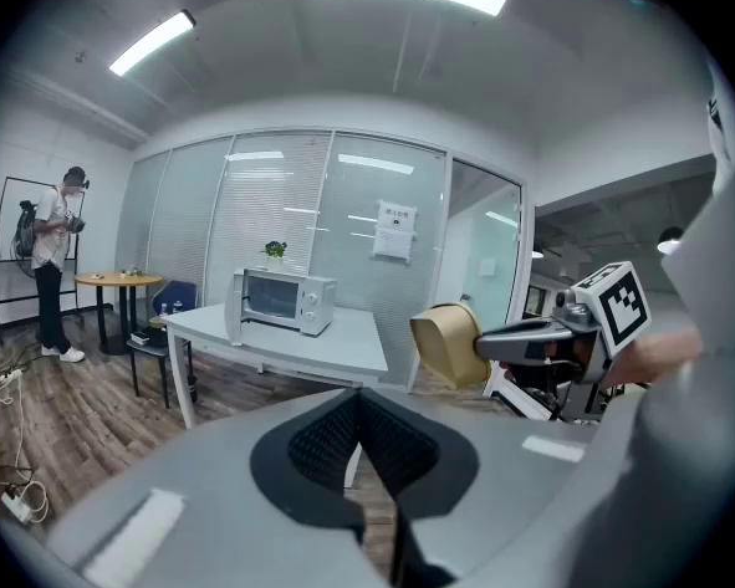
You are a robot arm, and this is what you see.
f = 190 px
Looking at point [316, 138] and point [508, 286], the one further back is point [508, 286].
The vector from point [466, 205] to point [508, 286] has a length of 0.99 m.
Looking at point [203, 402] and point [429, 357], the camera sits closer to point [429, 357].
From where the picture was taken, point [316, 240] is about 1.55 m away.
Measured from the camera, the farther of point [466, 205] and point [246, 178] is point [466, 205].
The Euclidean distance from point [316, 138] to point [429, 357] measures 2.07 m.
The distance of point [203, 402] from point [316, 240] is about 1.60 m.
